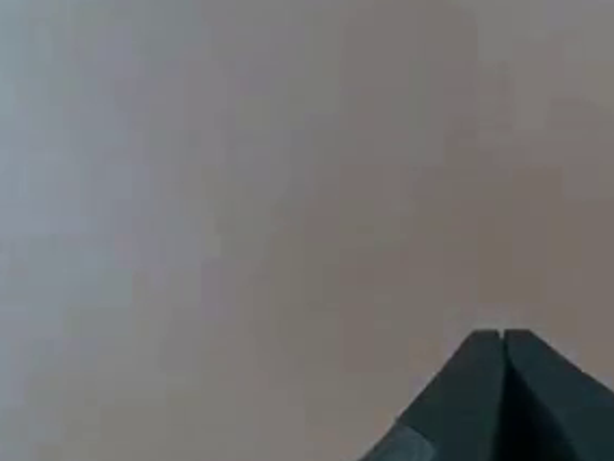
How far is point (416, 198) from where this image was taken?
16.6cm

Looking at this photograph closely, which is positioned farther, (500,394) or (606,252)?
(606,252)

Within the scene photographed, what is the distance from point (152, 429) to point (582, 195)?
0.411 feet

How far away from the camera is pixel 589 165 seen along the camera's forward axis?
0.160m

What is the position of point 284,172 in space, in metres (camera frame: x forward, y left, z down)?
(0.167, 0.004, -0.013)

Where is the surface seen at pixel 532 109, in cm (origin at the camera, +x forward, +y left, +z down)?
(15.7, -5.2, -2.8)

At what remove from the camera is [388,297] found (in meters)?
0.174

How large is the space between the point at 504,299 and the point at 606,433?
0.355ft

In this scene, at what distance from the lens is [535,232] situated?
16.6cm

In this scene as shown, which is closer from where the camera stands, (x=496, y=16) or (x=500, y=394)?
(x=500, y=394)

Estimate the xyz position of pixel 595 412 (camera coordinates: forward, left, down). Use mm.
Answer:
(71, -31, 20)

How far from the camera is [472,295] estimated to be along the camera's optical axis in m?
0.172

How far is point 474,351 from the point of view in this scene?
90 mm

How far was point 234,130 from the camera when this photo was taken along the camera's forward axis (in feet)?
0.542

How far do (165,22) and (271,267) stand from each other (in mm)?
60

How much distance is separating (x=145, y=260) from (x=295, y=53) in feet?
0.201

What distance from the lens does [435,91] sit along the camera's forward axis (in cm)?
15.8

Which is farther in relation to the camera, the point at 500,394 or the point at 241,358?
the point at 241,358

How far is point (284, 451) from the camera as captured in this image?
0.189 meters

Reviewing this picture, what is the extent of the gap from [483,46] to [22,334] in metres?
0.131

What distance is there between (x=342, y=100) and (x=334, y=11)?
0.063 feet
